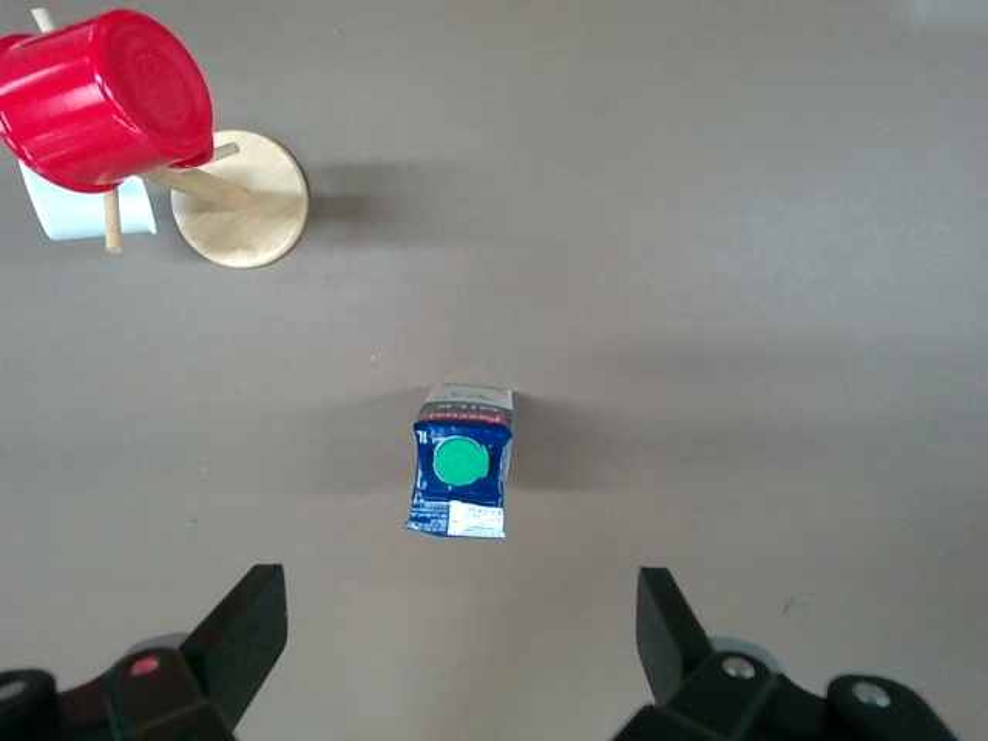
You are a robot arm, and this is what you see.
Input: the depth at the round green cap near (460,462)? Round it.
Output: 0.40 meters.
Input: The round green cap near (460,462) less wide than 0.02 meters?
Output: No.
